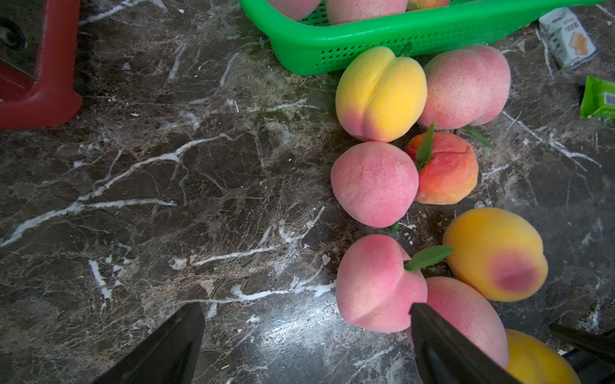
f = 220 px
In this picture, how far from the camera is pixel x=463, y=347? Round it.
3 inches
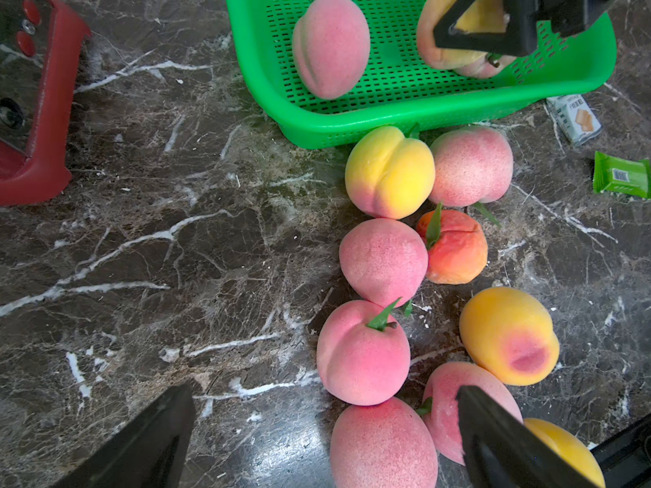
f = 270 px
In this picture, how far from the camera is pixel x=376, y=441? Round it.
8 inches
